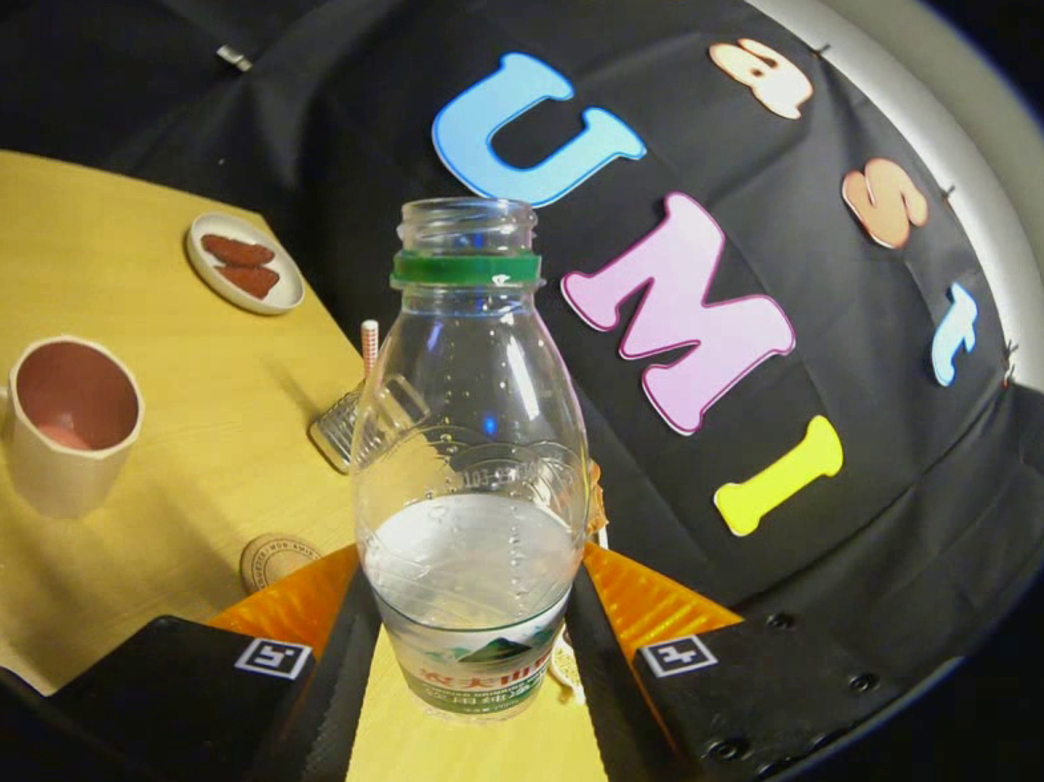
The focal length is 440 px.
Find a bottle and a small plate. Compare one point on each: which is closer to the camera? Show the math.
Bottle: pixel (472, 454), depth ~ 9.2 cm
Small plate: pixel (244, 263), depth ~ 55.3 cm
Depths: 9.2 < 55.3
Closer to the camera: bottle
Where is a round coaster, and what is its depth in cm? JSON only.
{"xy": [277, 560], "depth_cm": 26.6}
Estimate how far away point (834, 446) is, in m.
0.613
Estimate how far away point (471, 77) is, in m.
0.642
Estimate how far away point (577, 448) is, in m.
0.101
